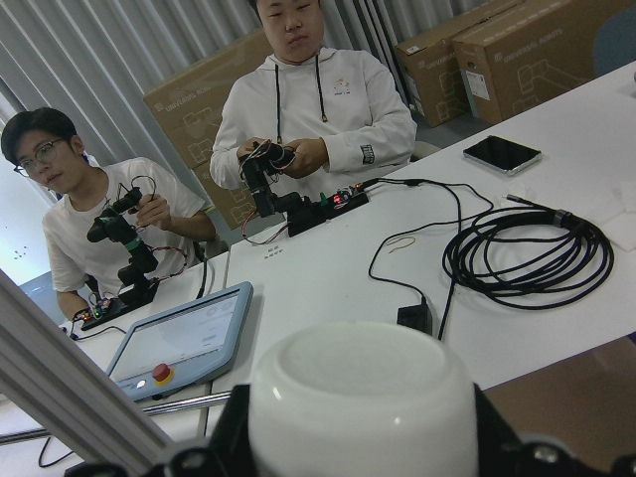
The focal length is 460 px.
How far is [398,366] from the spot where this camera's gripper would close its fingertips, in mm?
48

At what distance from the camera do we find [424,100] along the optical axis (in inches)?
113.11

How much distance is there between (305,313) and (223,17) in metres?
2.599

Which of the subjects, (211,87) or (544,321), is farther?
(211,87)

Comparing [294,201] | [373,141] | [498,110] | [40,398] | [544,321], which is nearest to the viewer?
[40,398]

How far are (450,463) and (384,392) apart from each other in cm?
2.3

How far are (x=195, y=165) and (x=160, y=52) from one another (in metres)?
0.782

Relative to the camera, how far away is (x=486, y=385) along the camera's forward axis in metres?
0.555

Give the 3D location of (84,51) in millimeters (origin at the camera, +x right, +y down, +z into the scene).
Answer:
(-1451, -1157, 2843)

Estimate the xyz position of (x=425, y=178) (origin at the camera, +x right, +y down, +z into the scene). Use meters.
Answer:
(0.228, -0.130, 0.997)

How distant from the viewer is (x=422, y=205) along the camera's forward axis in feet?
3.025

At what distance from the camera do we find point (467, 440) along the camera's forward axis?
115 mm

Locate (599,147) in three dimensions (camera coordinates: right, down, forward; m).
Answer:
(0.498, -0.162, 0.821)

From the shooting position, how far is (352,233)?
3.111 ft

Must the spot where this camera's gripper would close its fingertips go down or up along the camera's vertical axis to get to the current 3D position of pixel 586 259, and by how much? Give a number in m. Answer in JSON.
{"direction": "up", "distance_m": 0.029}

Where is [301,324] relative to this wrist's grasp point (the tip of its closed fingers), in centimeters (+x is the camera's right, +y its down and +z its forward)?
(-4.3, 8.9, 62.8)

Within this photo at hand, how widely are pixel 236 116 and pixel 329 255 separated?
67.4cm

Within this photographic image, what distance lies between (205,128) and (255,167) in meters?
1.804

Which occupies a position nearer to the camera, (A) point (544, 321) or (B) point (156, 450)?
(B) point (156, 450)

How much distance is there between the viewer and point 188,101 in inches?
103.11

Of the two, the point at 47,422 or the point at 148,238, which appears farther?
the point at 148,238

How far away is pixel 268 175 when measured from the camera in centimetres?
109.3

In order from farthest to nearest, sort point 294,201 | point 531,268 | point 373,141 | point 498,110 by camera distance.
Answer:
1. point 498,110
2. point 373,141
3. point 294,201
4. point 531,268

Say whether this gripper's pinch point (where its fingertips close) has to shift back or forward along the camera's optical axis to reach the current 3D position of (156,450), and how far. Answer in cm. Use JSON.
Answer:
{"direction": "forward", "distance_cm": 26.8}

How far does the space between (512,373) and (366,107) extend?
3.132ft

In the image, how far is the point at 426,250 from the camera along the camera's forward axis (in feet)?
2.641

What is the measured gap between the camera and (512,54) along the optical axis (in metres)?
2.320
